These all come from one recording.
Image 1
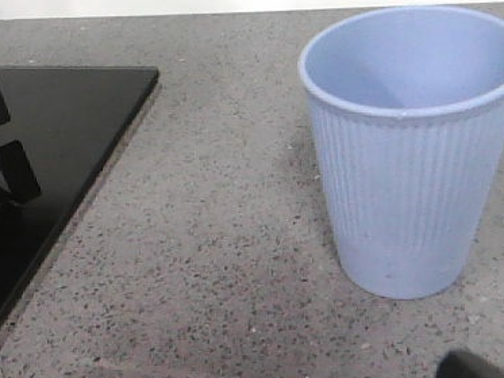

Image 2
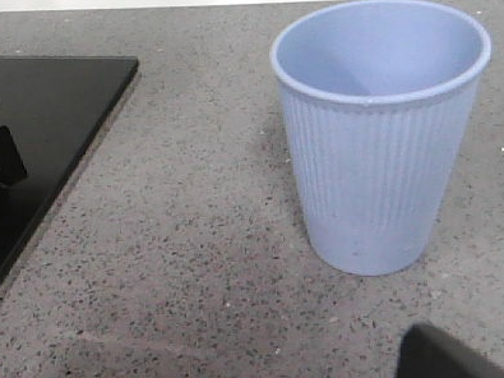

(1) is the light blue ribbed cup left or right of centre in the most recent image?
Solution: Right.
